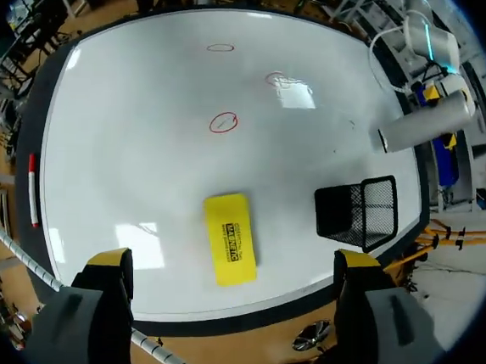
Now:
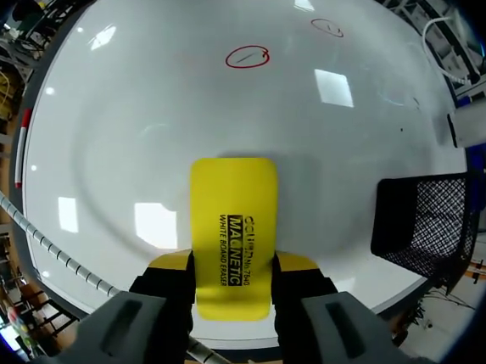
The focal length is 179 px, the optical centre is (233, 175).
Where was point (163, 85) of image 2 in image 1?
[170, 148]
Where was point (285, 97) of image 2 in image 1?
[249, 149]
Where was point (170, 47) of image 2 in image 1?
[168, 114]
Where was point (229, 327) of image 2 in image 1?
[237, 296]
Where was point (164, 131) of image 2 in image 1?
[179, 181]
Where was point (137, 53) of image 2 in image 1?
[141, 117]
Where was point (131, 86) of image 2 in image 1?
[144, 147]
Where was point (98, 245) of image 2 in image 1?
[139, 261]
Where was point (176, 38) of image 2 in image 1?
[170, 106]
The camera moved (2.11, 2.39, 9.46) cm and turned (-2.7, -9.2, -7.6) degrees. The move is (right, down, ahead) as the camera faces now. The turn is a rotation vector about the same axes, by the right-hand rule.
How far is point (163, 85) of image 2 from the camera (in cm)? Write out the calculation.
Match in image 1: (170, 148)
Lens distortion: too large to triangulate
Depth ~ 13.2 cm
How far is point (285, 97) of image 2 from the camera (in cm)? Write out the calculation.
Match in image 1: (249, 149)
Lens distortion: too large to triangulate
Depth ~ 13.0 cm
